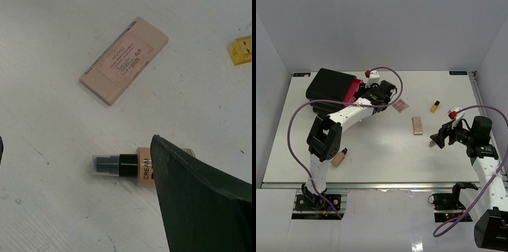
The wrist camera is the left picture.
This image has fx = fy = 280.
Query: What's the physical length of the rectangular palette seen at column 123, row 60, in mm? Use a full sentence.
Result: A ruler laid along the rectangular palette seen at column 123, row 60 would read about 105 mm.
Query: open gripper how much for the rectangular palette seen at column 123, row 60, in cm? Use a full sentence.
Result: The span of the rectangular palette seen at column 123, row 60 from edge to edge is 4.7 cm.
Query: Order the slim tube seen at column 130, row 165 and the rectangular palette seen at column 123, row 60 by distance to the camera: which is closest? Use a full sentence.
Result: Of the two, the slim tube seen at column 130, row 165 and the rectangular palette seen at column 123, row 60, the one nearest the camera is the slim tube.
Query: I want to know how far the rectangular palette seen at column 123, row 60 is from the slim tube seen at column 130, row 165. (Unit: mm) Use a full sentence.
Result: The vector from the rectangular palette seen at column 123, row 60 to the slim tube seen at column 130, row 165 has a length of 119 mm.
